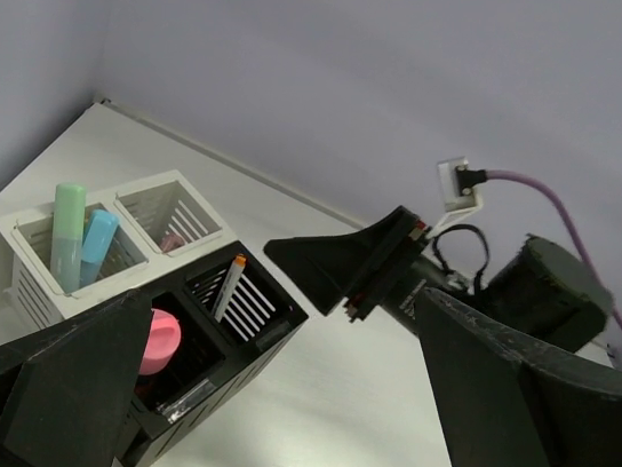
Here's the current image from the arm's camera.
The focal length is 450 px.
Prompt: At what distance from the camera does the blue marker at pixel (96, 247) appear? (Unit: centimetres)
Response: Around 37.7 cm.

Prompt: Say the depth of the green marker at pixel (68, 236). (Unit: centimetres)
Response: Around 35.9 cm.

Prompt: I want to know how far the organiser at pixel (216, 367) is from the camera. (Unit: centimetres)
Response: Around 34.6 cm.

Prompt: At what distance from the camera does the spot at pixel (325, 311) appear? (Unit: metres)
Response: Around 0.346 m.

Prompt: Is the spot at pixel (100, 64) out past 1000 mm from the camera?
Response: No.

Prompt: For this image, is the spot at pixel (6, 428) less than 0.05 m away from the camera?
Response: No.

